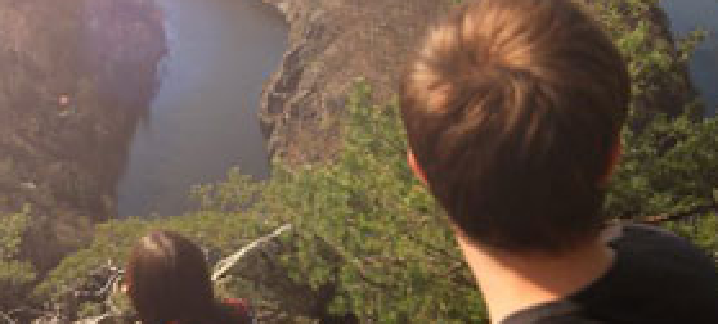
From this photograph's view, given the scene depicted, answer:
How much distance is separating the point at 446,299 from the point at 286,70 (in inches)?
1620

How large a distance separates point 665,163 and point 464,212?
26.9ft

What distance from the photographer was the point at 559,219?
1463mm

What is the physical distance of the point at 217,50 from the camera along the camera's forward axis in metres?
58.3

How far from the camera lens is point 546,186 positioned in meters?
1.42

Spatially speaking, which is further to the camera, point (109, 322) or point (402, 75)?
point (109, 322)

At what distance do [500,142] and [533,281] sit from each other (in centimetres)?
31

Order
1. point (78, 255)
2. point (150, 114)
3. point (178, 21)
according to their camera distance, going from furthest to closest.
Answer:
point (178, 21) → point (150, 114) → point (78, 255)

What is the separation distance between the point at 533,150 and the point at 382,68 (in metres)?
42.9

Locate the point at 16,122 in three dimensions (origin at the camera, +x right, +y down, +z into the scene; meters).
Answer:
(-19.36, -2.22, 38.63)

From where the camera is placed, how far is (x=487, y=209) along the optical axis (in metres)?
1.47

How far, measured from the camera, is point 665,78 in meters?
9.36

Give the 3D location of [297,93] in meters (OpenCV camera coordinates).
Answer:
(-4.08, -4.41, 45.79)

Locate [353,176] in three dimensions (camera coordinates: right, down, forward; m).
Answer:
(-0.10, 0.15, 8.62)

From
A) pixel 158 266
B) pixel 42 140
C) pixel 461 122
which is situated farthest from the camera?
pixel 42 140

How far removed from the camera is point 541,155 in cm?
140

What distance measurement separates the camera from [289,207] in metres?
10.9

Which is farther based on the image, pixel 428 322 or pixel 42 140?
pixel 42 140

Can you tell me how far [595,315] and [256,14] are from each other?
219 ft

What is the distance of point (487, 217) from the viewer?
1.48 metres

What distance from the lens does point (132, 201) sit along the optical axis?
130 ft

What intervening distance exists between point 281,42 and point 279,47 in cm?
123

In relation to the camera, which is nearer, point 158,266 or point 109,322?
point 158,266
